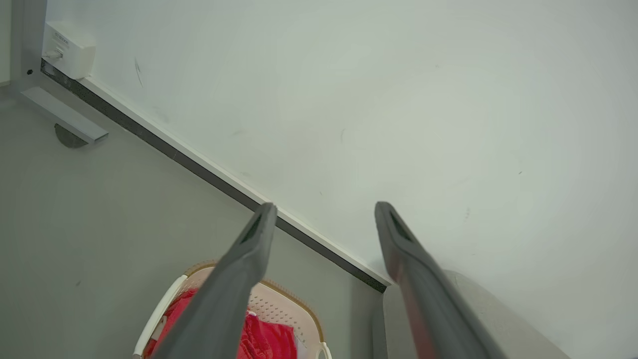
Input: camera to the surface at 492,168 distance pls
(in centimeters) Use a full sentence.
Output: The depth of the surface at 492,168 is 60.9 cm.
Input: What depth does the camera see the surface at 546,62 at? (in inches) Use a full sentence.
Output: The surface at 546,62 appears at a camera distance of 18.4 in.
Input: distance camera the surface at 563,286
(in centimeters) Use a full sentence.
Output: The distance from the camera to the surface at 563,286 is 81.6 cm.
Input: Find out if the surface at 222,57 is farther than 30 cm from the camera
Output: Yes.
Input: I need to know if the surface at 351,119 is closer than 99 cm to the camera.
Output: Yes.
